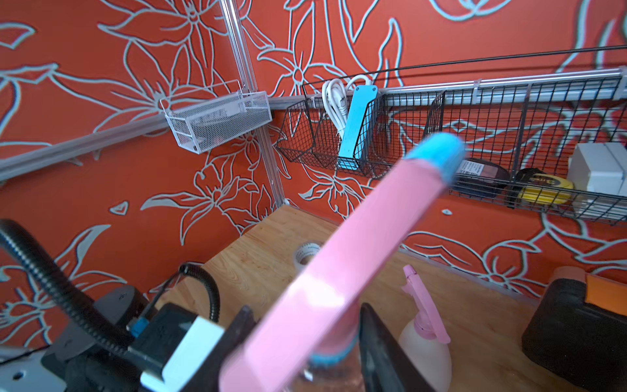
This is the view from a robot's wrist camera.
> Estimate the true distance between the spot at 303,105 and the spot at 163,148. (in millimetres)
~419 mm
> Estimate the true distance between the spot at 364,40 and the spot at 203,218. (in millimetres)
~680 mm
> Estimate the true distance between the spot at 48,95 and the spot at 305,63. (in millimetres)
~570 mm
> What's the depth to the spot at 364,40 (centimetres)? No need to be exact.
~46 cm
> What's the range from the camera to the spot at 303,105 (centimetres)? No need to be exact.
~61 cm
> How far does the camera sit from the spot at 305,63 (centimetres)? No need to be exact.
~59 cm
